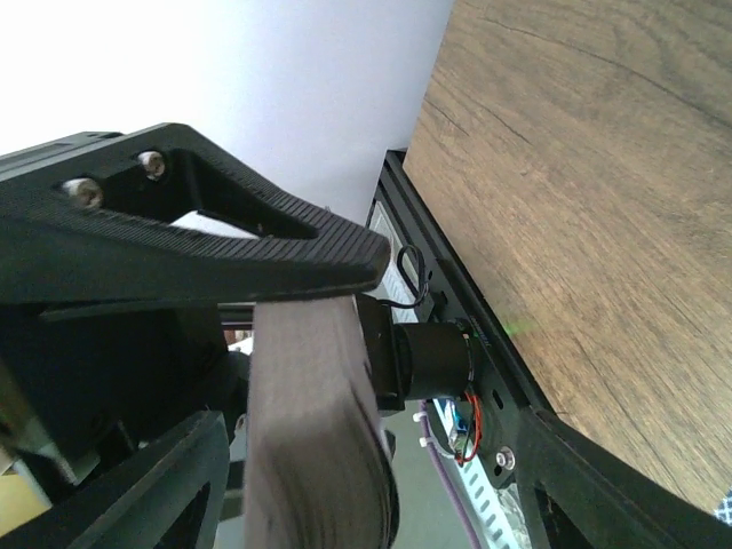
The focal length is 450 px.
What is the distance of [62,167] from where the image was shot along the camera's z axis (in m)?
0.092

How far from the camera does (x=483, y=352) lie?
0.345 m

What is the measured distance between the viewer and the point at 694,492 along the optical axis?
0.668 ft

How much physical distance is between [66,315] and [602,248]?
10.22 inches

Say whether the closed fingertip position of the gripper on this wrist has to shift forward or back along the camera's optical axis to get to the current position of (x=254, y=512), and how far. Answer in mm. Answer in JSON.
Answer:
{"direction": "back", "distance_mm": 36}

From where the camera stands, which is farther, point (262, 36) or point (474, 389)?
point (262, 36)

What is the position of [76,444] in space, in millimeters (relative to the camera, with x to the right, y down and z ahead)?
(-73, 43, 112)

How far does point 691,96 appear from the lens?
0.685 ft

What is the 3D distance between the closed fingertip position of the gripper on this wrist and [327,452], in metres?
0.035

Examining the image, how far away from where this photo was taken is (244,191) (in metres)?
0.108

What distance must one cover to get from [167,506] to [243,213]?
0.217ft

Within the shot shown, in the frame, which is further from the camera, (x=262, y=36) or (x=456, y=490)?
(x=262, y=36)

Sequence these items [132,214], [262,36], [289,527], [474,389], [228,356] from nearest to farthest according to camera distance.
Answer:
1. [289,527]
2. [132,214]
3. [228,356]
4. [474,389]
5. [262,36]

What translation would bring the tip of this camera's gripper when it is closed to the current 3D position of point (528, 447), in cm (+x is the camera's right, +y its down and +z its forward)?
(3.1, 0.0, -0.8)

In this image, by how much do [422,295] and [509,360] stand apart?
132 mm

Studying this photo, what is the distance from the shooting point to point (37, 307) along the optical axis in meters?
0.091

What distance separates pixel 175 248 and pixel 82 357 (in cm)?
5.2

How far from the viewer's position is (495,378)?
0.330 meters

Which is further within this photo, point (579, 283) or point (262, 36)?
point (262, 36)

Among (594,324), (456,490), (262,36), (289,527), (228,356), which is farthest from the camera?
(262,36)

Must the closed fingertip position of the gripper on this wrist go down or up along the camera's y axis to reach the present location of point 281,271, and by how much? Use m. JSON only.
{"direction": "up", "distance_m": 0.035}

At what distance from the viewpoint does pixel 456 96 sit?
411 millimetres

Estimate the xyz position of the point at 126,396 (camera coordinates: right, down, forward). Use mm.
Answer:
(-68, 35, 127)

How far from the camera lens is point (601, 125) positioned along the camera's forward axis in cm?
25.8

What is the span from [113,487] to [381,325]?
10.68 inches

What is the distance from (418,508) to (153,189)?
45.4cm

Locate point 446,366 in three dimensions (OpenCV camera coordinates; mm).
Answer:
(64, 71, 342)
